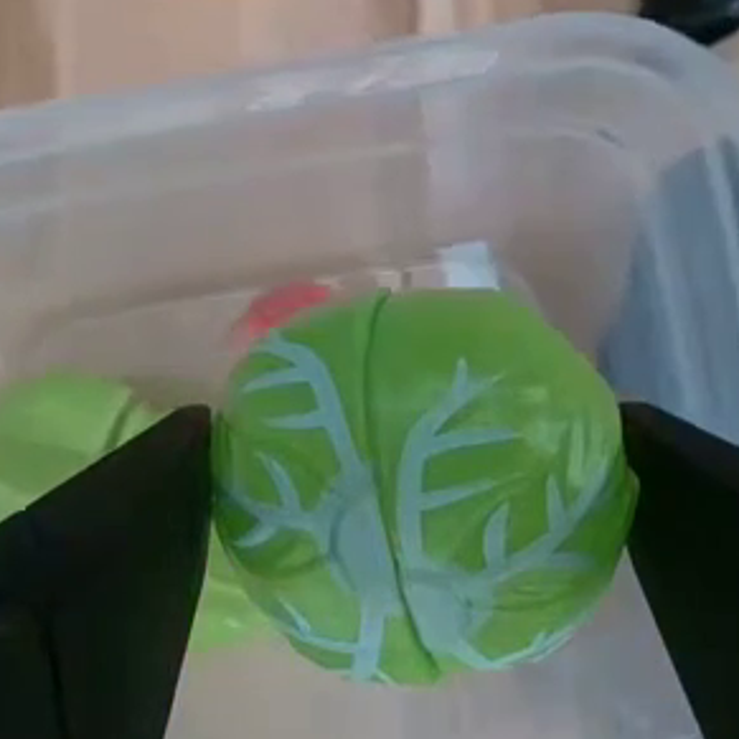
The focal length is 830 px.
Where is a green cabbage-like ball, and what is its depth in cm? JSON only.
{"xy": [427, 478], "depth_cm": 8.8}
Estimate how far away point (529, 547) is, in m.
0.087
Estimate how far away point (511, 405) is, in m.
0.090
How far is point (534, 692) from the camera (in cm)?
18.8
